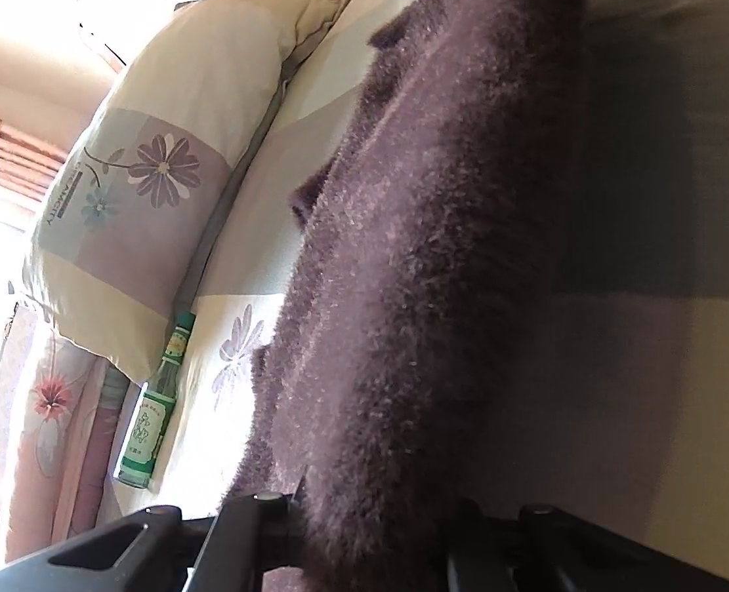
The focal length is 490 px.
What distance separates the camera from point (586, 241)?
0.16 meters

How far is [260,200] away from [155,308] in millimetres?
214

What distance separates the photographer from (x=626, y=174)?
156mm

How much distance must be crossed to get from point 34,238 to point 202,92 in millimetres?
343

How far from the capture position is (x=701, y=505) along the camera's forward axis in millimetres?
98

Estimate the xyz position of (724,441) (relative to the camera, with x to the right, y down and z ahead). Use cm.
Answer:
(9.6, 3.5, 10.1)

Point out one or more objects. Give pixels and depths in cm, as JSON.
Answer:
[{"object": "bed", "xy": [651, 245], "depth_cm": 13.9}, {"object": "pillow", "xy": [159, 179], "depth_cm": 60.8}, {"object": "green bottle", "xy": [153, 422], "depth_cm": 56.5}]

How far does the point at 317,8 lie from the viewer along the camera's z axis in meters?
0.64

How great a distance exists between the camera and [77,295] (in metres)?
0.61

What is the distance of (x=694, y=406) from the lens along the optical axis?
111 mm

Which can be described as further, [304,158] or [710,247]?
[304,158]

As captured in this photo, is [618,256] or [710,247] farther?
[618,256]

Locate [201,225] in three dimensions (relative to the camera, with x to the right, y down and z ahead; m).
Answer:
(-0.220, -0.100, 0.641)

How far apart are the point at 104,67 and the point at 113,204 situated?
5.662 feet

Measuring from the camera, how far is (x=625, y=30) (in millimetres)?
178

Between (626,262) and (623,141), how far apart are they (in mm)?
52

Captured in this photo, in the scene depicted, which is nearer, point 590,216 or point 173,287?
point 590,216

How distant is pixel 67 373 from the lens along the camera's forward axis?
73.8 centimetres
